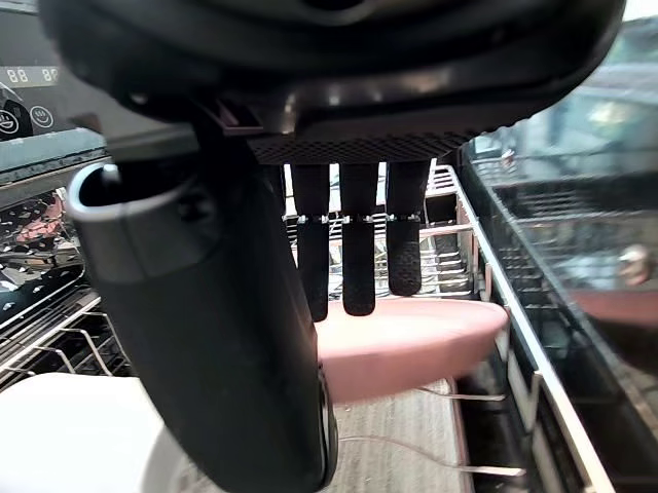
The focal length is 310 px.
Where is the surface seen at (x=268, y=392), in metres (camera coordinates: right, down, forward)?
(-0.014, 0.030, 0.065)

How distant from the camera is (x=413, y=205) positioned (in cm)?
12.8

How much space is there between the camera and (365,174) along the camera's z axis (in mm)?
121

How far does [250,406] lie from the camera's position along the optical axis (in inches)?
2.53

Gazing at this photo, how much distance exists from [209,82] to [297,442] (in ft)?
0.26

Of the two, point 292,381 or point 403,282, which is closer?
point 292,381

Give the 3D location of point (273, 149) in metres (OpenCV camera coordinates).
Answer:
(-0.015, -0.025, 0.078)

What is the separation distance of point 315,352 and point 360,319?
0.239ft

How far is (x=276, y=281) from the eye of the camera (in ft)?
0.21

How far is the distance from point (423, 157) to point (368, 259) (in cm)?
5.6

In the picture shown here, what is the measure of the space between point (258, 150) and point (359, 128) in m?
0.03

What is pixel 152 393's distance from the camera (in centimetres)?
6.0

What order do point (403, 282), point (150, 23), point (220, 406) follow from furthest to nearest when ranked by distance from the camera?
point (403, 282)
point (220, 406)
point (150, 23)

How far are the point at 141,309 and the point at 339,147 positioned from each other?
57mm

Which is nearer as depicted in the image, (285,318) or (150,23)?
(150,23)

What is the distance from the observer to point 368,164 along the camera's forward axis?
12.3cm

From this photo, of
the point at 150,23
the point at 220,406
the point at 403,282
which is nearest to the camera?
the point at 150,23

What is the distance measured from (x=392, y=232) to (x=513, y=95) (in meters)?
0.08

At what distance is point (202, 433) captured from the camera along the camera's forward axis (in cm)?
6.6

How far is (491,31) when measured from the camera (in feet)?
0.14

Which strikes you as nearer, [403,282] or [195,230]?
[195,230]

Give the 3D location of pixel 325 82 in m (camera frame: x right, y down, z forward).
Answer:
(-0.001, -0.025, 0.047)

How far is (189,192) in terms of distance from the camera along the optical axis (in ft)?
0.16
